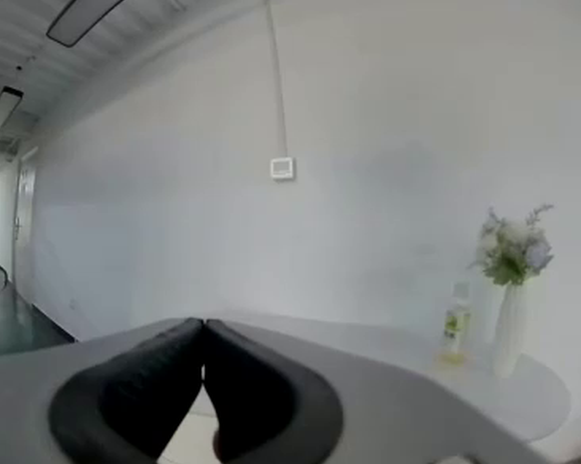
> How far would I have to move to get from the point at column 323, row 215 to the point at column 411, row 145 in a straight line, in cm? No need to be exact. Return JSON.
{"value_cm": 41}
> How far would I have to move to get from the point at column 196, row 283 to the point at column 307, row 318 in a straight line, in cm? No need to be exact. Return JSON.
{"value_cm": 53}
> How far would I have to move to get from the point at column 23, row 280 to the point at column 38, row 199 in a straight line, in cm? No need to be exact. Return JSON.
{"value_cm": 130}
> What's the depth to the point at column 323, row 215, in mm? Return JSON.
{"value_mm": 933}
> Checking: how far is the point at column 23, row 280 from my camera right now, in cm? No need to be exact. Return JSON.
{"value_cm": 189}
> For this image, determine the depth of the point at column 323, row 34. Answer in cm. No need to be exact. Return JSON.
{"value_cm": 91}
